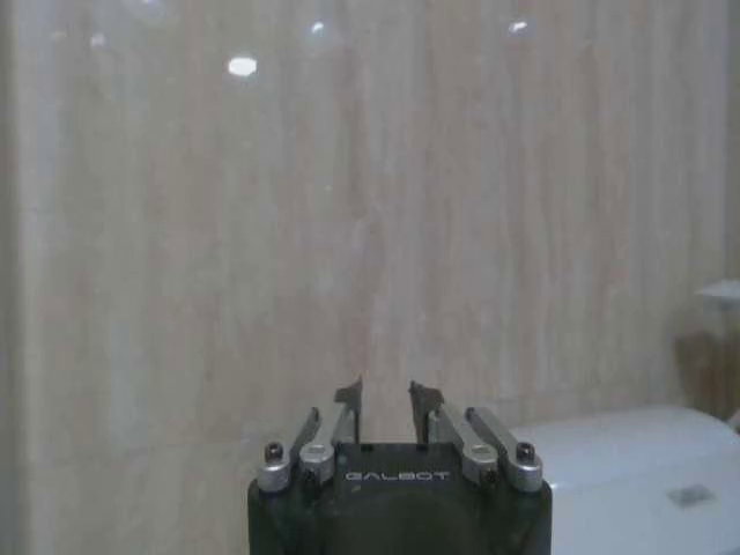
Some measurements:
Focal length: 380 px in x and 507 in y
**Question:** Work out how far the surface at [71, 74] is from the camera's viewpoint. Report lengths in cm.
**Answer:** 37.4 centimetres

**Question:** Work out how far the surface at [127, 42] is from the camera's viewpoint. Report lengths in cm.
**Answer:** 39.1 centimetres

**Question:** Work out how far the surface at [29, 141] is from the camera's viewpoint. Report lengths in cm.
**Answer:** 36.0 centimetres

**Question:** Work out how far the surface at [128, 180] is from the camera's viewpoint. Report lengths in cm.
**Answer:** 38.3 centimetres

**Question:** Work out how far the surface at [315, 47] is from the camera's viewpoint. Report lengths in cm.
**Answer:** 45.2 centimetres

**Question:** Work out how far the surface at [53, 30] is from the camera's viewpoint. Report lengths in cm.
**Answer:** 37.2 centimetres

